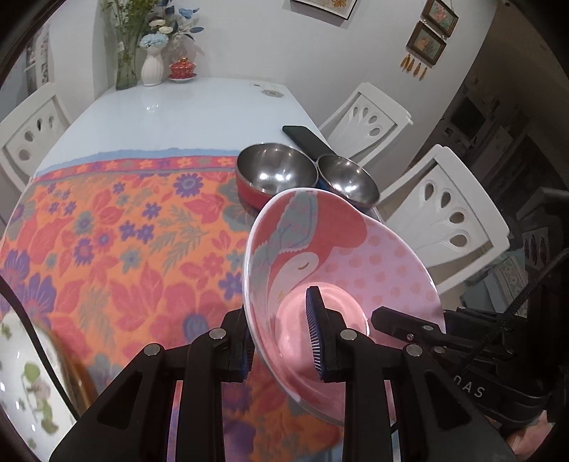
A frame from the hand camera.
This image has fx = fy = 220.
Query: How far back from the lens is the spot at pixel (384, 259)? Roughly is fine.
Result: about 0.16 meters
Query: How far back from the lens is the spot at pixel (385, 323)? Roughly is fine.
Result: about 0.14 meters
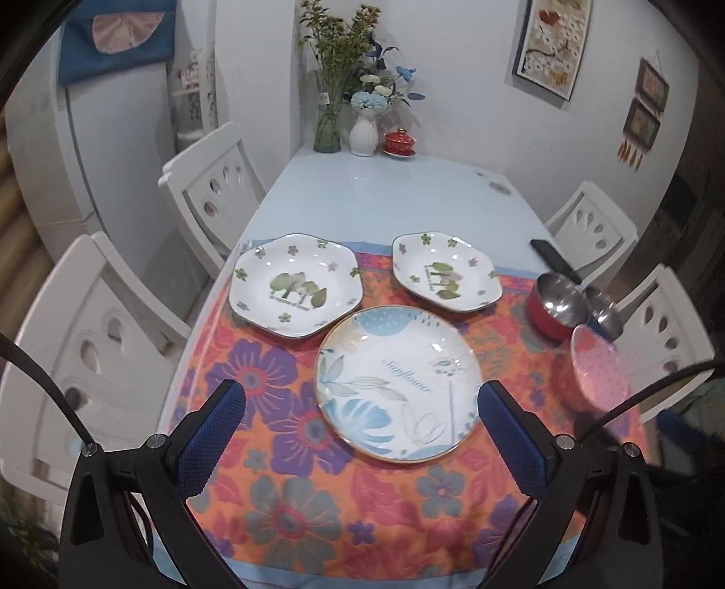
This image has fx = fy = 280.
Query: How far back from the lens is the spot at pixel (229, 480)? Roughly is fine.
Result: about 0.22 meters
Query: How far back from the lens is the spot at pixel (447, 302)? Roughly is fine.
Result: about 0.41 meters
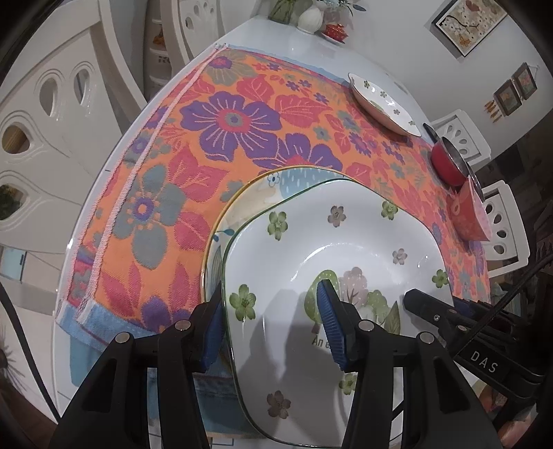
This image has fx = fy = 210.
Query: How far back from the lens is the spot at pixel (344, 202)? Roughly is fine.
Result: about 0.15 meters
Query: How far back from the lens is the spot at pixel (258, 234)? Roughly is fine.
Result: about 0.12 meters
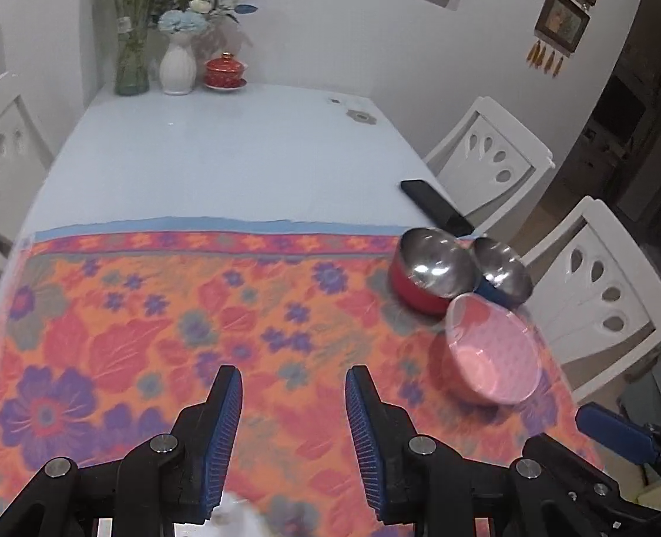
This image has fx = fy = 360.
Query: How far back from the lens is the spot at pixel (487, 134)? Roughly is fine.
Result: about 0.92 meters
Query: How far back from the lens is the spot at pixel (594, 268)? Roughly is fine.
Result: about 0.67 meters
